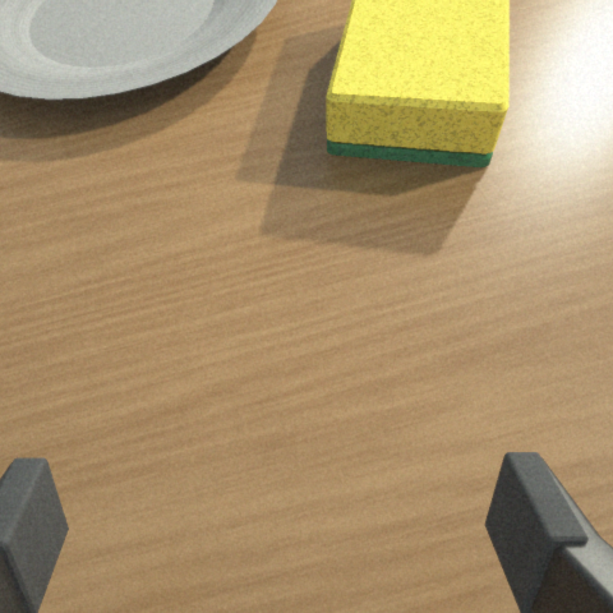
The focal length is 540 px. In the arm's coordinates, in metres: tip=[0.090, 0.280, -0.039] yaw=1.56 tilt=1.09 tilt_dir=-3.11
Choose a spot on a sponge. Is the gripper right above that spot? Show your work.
Sponge: pixel (420, 81)
Spot straight below the gripper: (289, 533)
Offset right in the image ~ 0.053 m
Offset up in the image ~ 0.146 m
Image right, in the arm's axes = (cos(yaw), sin(yaw)) = (cos(1.56), sin(1.56)) = (0.011, 1.000)
Image up, in the arm's axes = (-sin(yaw), cos(yaw)) = (-1.000, 0.011)
Move = offset right * image right + offset up * image up = 0.053 * (0.011, 1.000) + 0.146 * (-1.000, 0.011) = (-0.145, 0.055) m
New position = tip + move = (0.090, 0.280) + (-0.145, 0.055) = (-0.055, 0.335) m
Distance to move = sqrt((-0.145)**2 + 0.055**2) = 0.155 m
Lined up (within 0.02 m)? 0.155 >= 0.02, so no
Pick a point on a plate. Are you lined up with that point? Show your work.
Plate: pixel (91, 41)
Spot straight below the gripper: (289, 533)
Offset right in the image ~ -0.094 m
Offset up in the image ~ 0.235 m
Image right, in the arm's axes = (cos(yaw), sin(yaw)) = (cos(1.56), sin(1.56)) = (0.011, 1.000)
Image up, in the arm's axes = (-sin(yaw), cos(yaw)) = (-1.000, 0.011)
Move = offset right * image right + offset up * image up = -0.094 * (0.011, 1.000) + 0.235 * (-1.000, 0.011) = (-0.236, -0.091) m
New position = tip + move = (0.090, 0.280) + (-0.236, -0.091) = (-0.146, 0.189) m
Distance to move = sqrt((-0.236)**2 + (-0.091)**2) = 0.253 m
Lined up (within 0.02 m)? 0.253 >= 0.02, so no
